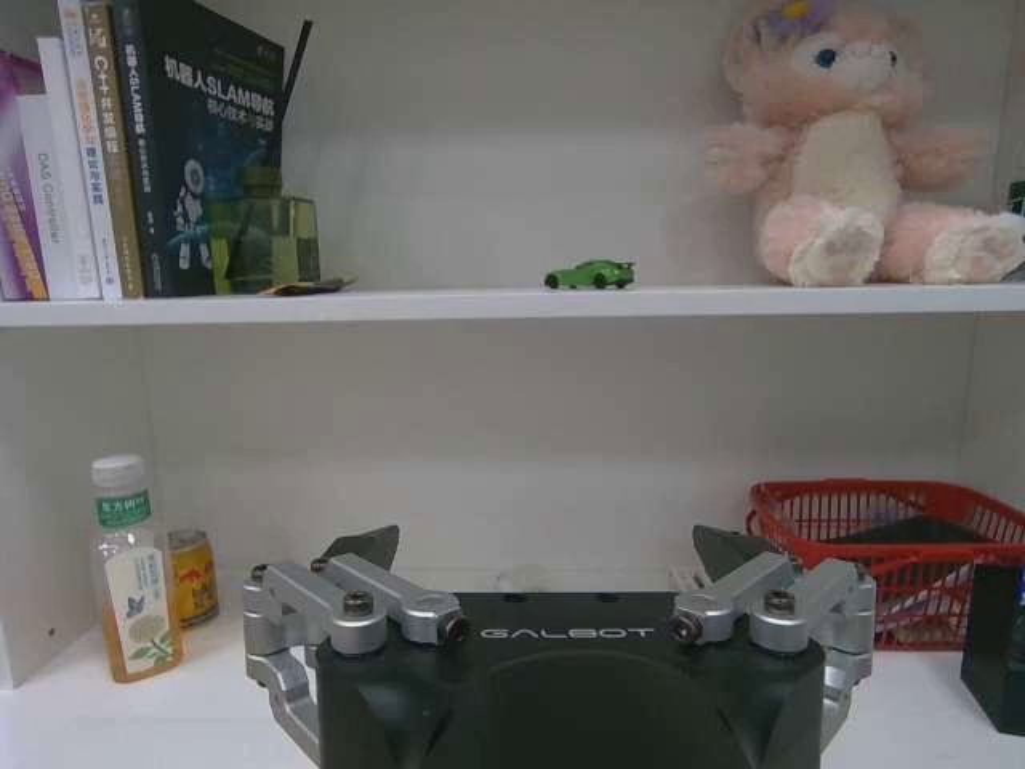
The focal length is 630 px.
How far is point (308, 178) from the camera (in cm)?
69.4
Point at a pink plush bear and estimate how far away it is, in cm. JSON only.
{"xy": [856, 136], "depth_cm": 55.3}
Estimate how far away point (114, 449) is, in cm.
69.5
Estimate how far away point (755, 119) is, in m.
0.601
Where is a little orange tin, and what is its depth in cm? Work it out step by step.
Pixel: (194, 577)
Edge pixels: (189, 531), (199, 623)
Size in the image = √((199 - 189)² + (623 - 531)²) = 93 px
Real size ≈ 9.6 cm
Depth = focal length · real size / size in the image = 630 · 9.6 / 93 = 65.0 cm
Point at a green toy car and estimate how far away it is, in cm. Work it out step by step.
Pixel: (591, 274)
Edge pixels: (546, 274), (635, 274)
Size in the image = 635 - 546 = 89 px
Real size ≈ 7.8 cm
Depth = focal length · real size / size in the image = 630 · 7.8 / 89 = 55.2 cm
